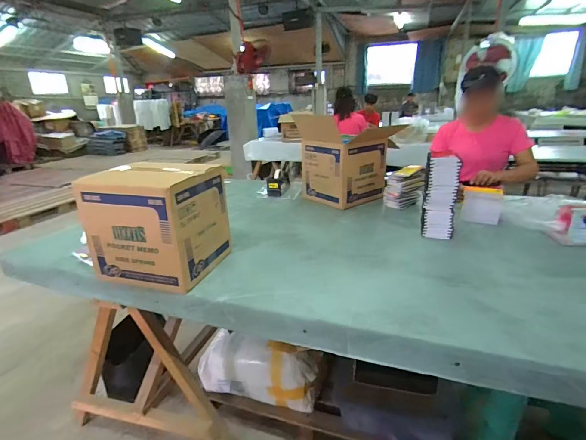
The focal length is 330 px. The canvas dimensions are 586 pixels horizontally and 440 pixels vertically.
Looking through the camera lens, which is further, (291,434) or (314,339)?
(291,434)

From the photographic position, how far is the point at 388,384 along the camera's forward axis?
1.224m

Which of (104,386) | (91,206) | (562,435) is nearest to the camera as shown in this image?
(91,206)

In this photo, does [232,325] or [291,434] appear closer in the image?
[232,325]

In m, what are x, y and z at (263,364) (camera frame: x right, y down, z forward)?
(-0.121, 0.585, 1.343)

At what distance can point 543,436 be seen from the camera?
1342 mm

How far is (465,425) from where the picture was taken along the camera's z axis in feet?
3.698

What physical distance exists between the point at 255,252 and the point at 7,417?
56.35 inches

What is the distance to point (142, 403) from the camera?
1.247 metres

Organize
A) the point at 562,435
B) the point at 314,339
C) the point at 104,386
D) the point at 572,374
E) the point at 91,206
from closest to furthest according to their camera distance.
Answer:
the point at 572,374 → the point at 314,339 → the point at 91,206 → the point at 562,435 → the point at 104,386

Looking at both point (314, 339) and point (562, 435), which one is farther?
point (562, 435)

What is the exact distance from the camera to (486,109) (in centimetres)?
154.2

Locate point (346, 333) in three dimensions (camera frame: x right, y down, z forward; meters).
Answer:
(0.124, 0.262, 0.760)

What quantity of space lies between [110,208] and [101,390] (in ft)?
3.432

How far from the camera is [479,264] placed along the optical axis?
41.16 inches

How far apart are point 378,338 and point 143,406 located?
101.2cm

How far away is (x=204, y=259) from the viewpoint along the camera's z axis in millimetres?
962

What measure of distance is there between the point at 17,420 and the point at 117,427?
1.480 ft

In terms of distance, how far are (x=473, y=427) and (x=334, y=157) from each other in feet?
3.678

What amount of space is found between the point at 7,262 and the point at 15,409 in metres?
0.829

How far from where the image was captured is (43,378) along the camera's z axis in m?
1.586

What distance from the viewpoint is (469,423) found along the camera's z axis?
1.119 m

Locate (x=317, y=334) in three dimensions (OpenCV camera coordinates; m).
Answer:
(0.057, 0.271, 0.780)
